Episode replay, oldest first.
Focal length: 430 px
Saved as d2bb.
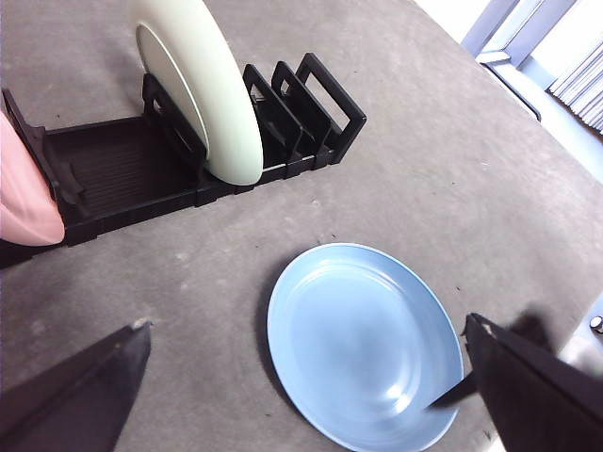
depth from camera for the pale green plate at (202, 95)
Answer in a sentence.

The distance between the lens and the pale green plate at (202, 95) is 315 mm.

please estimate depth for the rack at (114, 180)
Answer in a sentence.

The camera is separated from the rack at (114, 180) by 411 mm.

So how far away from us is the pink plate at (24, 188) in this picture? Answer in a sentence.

The distance between the lens and the pink plate at (24, 188) is 345 mm.

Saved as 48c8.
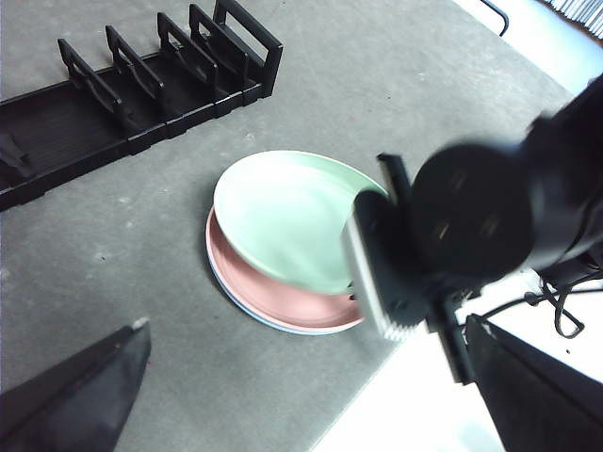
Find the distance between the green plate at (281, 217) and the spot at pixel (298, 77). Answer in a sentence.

The estimated distance from the spot at pixel (298, 77) to the green plate at (281, 217) is 273 mm.

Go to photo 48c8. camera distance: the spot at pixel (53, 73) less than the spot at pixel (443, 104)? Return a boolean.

true

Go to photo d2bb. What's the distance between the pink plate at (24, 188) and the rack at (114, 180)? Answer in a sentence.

The distance from the pink plate at (24, 188) to the rack at (114, 180) is 80 mm.

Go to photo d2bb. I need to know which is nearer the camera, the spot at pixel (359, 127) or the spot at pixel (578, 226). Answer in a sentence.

Between the spot at pixel (359, 127) and the spot at pixel (578, 226), the one more in the foreground is the spot at pixel (359, 127).

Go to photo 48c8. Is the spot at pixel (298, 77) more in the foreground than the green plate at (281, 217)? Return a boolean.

false

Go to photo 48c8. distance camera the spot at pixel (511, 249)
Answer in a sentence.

The estimated depth of the spot at pixel (511, 249) from the camera is 177 mm.

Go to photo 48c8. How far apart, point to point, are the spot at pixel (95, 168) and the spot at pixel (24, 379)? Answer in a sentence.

Taking depth into account, the spot at pixel (95, 168) and the spot at pixel (24, 379) are 216 mm apart.

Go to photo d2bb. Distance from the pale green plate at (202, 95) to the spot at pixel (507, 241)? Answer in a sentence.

The Euclidean distance from the spot at pixel (507, 241) to the pale green plate at (202, 95) measures 480 mm.

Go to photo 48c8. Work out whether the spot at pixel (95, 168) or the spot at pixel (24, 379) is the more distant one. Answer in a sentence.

Looking at the spot at pixel (95, 168) and the spot at pixel (24, 379), the one further back is the spot at pixel (95, 168).

